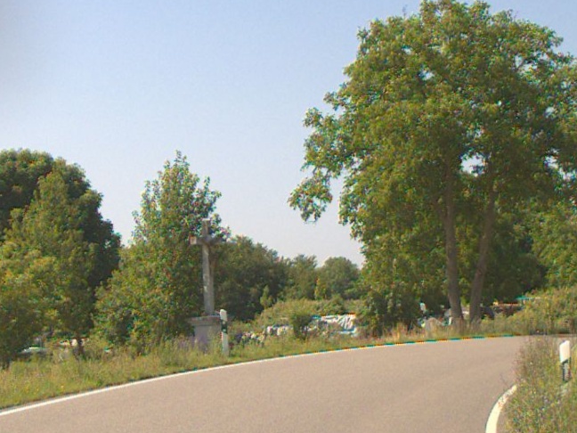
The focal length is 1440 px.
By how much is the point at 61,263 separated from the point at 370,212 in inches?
574

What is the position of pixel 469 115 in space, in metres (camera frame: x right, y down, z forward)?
(6.00, -3.18, 48.37)

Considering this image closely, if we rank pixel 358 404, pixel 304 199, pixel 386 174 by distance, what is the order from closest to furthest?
pixel 358 404
pixel 386 174
pixel 304 199

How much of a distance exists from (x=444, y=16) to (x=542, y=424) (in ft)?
129

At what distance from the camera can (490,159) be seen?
54313 millimetres

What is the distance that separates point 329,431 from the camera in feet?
52.3

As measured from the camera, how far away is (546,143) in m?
52.7

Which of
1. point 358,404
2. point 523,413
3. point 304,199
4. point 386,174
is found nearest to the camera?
point 523,413

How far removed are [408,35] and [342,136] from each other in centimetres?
496

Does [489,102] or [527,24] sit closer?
[489,102]

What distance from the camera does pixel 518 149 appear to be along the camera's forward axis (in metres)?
49.9

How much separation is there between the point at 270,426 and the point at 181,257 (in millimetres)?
24546

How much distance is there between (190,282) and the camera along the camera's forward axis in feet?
135

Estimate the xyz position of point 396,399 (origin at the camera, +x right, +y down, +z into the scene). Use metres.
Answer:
(1.56, 2.52, 20.77)

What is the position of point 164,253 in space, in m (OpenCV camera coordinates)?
(-3.48, 0.98, 40.12)

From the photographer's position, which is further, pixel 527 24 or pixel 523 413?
pixel 527 24

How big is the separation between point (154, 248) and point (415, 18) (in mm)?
19476

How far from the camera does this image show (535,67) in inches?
2194

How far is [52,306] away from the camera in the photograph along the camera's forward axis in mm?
37568

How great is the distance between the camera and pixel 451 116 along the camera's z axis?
49.8 meters

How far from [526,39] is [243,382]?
1377 inches

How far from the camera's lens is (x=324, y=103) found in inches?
2080

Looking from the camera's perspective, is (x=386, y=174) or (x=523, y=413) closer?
(x=523, y=413)
